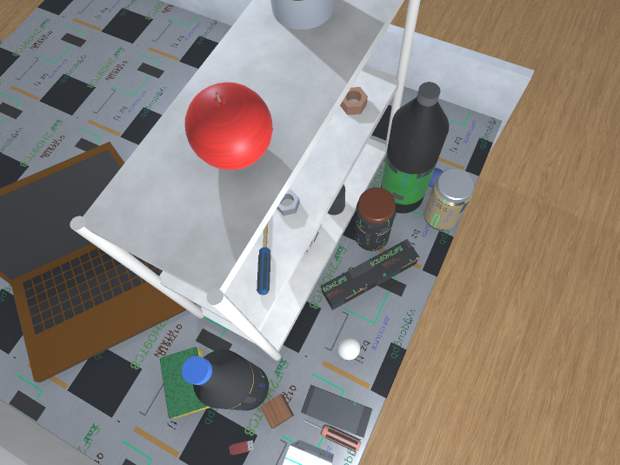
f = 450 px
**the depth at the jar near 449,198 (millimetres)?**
748

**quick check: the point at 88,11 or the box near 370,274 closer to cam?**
box near 370,274

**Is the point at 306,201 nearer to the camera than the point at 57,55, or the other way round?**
point at 306,201

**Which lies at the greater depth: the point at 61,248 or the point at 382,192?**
point at 61,248

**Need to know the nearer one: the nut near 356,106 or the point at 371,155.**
nut near 356,106

